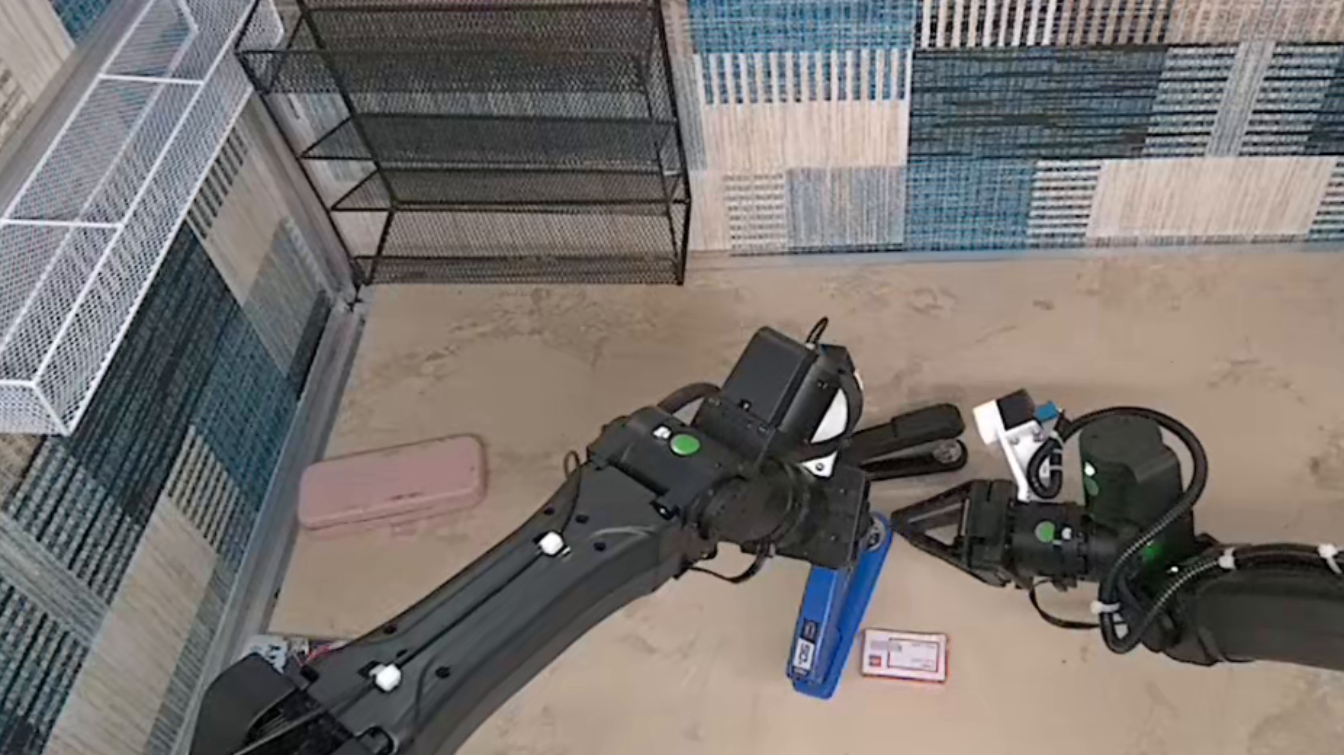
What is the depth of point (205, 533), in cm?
99.1
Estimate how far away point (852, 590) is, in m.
0.85
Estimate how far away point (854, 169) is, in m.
1.20
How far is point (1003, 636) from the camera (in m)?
0.97
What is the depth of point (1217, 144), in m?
1.19
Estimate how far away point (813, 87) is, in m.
1.12
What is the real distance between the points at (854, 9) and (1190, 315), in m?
0.50
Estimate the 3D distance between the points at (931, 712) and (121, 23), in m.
0.86
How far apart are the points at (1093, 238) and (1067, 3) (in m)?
0.32
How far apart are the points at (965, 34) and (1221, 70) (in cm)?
26.9
